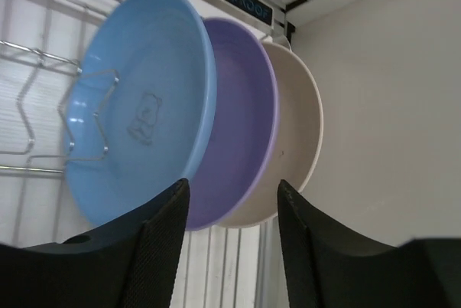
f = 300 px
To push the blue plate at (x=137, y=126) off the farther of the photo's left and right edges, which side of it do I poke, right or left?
left
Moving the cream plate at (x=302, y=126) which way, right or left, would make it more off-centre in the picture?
right
